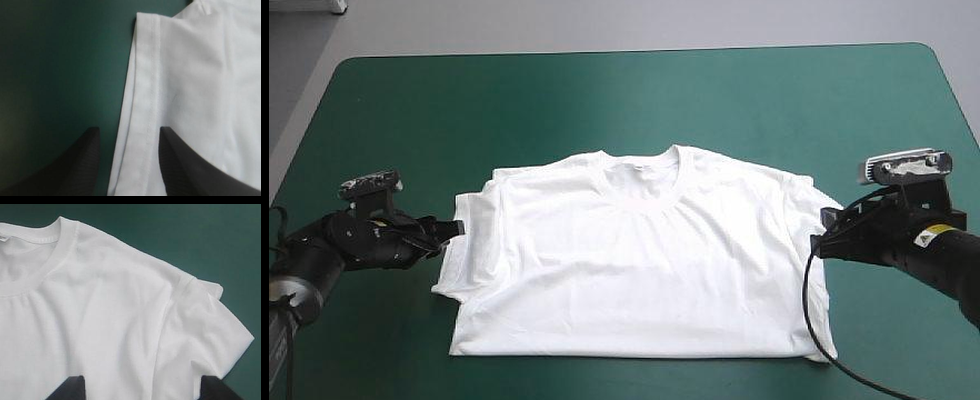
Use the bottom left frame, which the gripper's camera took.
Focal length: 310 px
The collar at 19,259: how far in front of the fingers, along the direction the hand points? 0.310 metres
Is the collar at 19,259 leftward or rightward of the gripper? left
